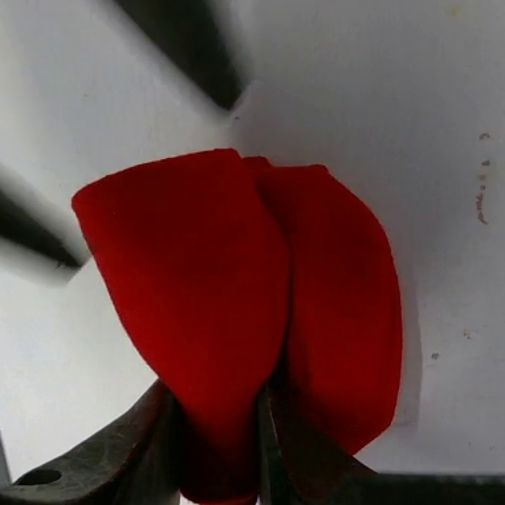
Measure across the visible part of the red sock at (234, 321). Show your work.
True size: about 3.5 cm
Endpoints: (143, 356), (288, 301)
Apparent size = sqrt((288 - 143)^2 + (356 - 301)^2) = 155 px
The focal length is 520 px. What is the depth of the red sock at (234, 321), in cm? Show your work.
Distance from the camera = focal length * true size / apparent size = 520 * 3.5 / 155 = 11.7 cm
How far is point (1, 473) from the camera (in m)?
0.264
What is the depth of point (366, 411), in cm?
12.1
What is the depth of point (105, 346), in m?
0.192
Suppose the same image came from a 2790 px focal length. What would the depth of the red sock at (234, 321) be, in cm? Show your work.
Distance from the camera = focal length * true size / apparent size = 2790 * 3.5 / 155 = 63.0 cm
